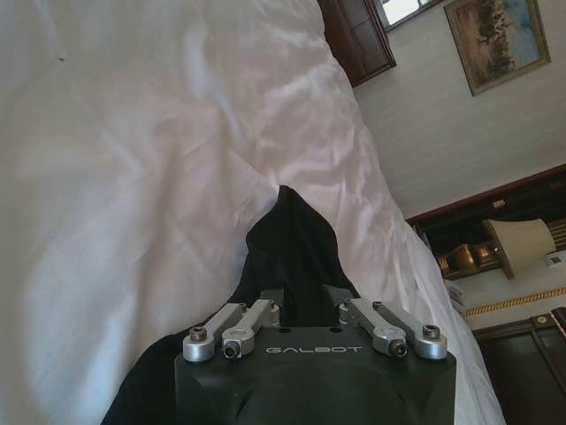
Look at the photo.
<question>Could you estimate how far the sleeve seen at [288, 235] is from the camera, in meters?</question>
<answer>Around 0.335 meters.</answer>
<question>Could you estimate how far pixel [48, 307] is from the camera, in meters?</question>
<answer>Around 0.143 meters.</answer>
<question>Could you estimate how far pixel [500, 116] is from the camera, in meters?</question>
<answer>Around 3.112 meters.</answer>
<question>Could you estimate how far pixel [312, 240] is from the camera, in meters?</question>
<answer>Around 0.356 meters.</answer>
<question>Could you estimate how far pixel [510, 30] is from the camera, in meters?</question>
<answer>Around 2.799 meters.</answer>
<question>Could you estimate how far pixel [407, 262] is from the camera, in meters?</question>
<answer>Around 1.211 meters.</answer>
